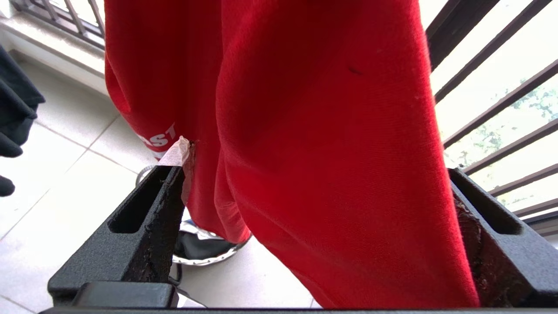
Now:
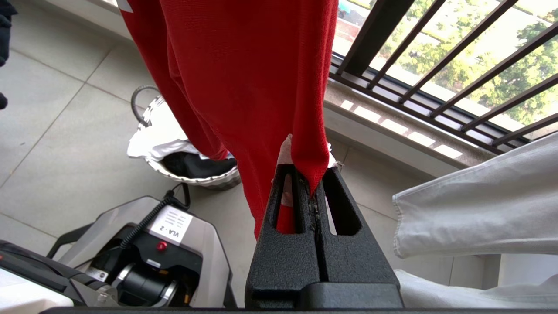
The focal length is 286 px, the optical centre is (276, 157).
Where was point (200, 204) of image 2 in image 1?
[192, 278]
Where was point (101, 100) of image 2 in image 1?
[102, 166]
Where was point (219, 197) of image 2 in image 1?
[211, 270]
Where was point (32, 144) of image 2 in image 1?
[26, 209]
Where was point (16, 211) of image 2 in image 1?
out of view
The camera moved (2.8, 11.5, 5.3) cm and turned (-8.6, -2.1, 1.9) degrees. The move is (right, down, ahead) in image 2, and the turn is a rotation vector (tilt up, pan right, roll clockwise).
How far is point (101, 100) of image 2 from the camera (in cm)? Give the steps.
In image 1: (102, 166)
Lens distortion: small
Corrected for the turn = (102, 166) rotated by (8.6, 2.1, -1.9) degrees = (115, 129)
Shift in y = 129 − 100 = 29 px
Pixels from centre = 129 − 157 = -28 px
Depth = (focal length × move down − pixels from centre × move ahead) / shift = (286 × 11.5 − (-28) × 5.3) / 29 = (3289 − (-148.4)) / 29 = 3437.4 / 29 = 118.5 cm
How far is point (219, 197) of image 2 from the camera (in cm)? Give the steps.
In image 1: (211, 270)
Lens distortion: small
Corrected for the turn = (211, 270) rotated by (8.6, 2.1, -1.9) degrees = (228, 224)
Shift in y = 224 − 197 = 27 px
Pixels from centre = 224 − 157 = 67 px
Depth = (focal length × move down − pixels from centre × move ahead) / shift = (286 × 11.5 − 67 × 5.3) / 27 = (3289 − 355.1) / 27 = 2933.9 / 27 = 108.7 cm
